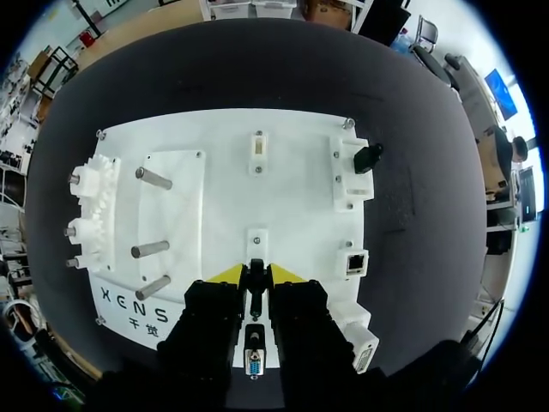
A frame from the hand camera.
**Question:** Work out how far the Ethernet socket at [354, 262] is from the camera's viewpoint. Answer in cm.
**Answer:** 12.4

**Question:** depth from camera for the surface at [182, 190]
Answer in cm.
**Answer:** 13.6

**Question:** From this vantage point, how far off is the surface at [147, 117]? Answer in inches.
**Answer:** 6.2

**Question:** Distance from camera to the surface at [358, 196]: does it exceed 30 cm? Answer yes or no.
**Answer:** no

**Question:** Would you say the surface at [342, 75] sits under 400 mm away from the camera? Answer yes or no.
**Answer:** yes

